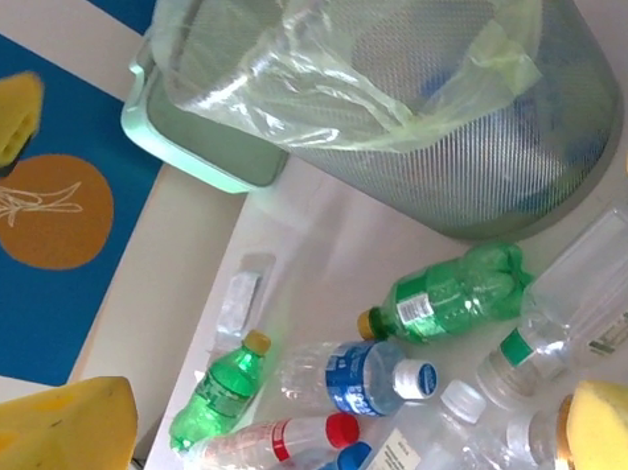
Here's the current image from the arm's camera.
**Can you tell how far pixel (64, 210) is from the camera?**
29.3 inches.

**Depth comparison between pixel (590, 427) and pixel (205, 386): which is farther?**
Pixel (205, 386).

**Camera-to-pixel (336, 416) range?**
18.8 inches.

